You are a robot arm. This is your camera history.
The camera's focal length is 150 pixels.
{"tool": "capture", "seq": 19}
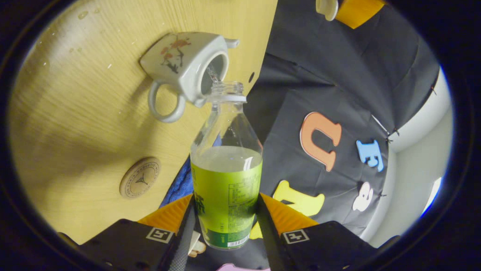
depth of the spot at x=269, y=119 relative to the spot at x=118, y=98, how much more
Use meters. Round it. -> 0.65 metres
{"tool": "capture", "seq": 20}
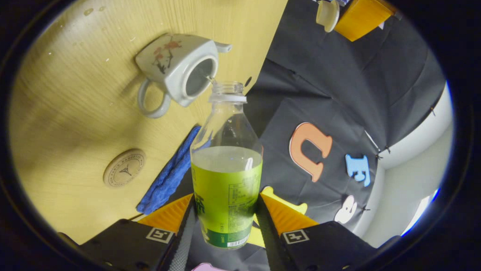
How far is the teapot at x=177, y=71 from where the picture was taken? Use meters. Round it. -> 0.09 metres
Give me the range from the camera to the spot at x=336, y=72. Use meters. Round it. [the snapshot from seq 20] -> 0.69 metres
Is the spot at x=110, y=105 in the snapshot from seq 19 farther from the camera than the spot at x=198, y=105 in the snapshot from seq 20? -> no
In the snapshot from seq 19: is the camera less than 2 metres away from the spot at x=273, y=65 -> yes
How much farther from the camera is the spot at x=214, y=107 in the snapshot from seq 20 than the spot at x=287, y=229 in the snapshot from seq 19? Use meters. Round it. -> 0.04 metres
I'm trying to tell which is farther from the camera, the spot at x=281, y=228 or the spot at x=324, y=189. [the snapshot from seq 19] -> the spot at x=324, y=189
